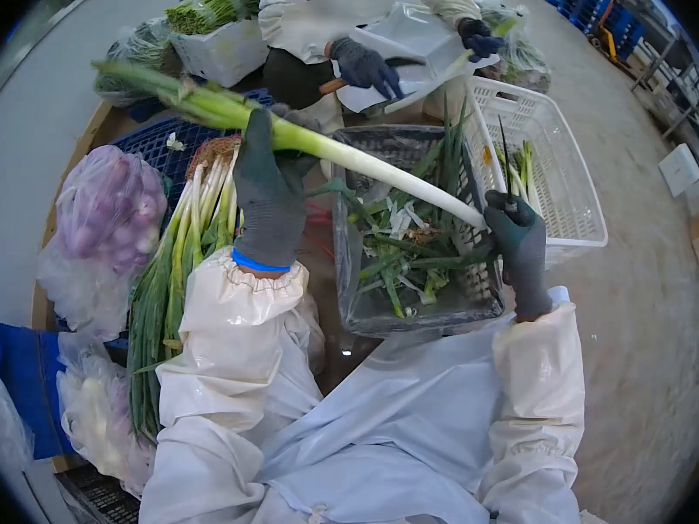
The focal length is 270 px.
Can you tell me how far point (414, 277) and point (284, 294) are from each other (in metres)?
0.571

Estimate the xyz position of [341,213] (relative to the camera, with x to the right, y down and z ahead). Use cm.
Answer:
(-1.8, -10.7, 58.1)

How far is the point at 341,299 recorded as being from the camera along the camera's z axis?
51.9cm

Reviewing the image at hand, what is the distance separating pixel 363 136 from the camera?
2.072 feet

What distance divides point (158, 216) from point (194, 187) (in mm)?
154

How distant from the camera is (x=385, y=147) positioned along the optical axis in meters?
0.668

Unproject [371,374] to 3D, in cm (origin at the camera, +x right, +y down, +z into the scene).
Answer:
(4.3, 22.2, 49.6)

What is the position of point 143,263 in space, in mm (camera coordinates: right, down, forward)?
(-670, 3, 682)

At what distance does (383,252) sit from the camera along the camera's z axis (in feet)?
2.444

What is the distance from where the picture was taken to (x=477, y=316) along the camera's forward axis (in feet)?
1.602

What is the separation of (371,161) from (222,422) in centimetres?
33.4

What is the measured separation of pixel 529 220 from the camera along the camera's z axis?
282 mm

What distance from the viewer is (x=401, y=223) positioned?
0.753 metres

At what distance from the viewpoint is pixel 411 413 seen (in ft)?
1.163

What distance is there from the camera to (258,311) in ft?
0.749

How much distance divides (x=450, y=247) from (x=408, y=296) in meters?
0.179

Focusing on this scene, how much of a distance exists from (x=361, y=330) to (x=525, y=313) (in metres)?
0.304
